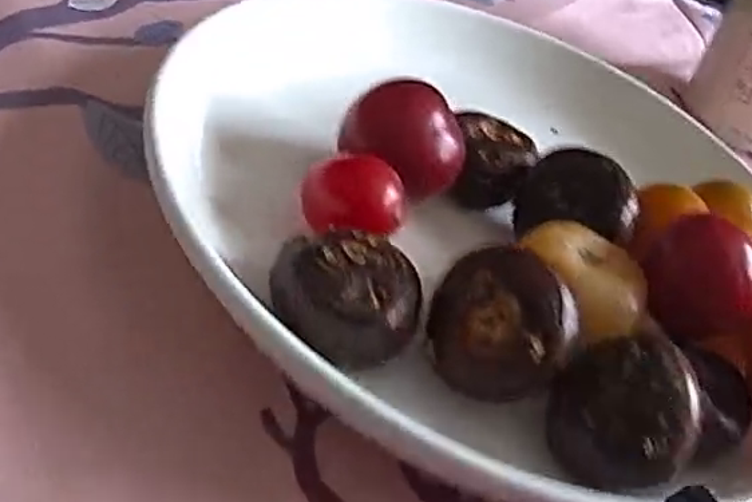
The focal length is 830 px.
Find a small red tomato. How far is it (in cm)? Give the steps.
Position in the image: (355, 193)
Edge pixels: (300, 194), (404, 194)
Size in pixels = 404 − 300 = 104 px
Physical size ≈ 3.0 cm
Depth = focal length × physical size ÷ size in pixels = 830 × 3.0 ÷ 104 = 23.9 cm
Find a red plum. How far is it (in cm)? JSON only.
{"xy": [402, 135], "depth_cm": 24.9}
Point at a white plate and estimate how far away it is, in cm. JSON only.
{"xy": [201, 113], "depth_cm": 25.4}
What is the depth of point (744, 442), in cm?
21.5
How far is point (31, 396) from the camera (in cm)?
18.8
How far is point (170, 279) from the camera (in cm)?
23.0
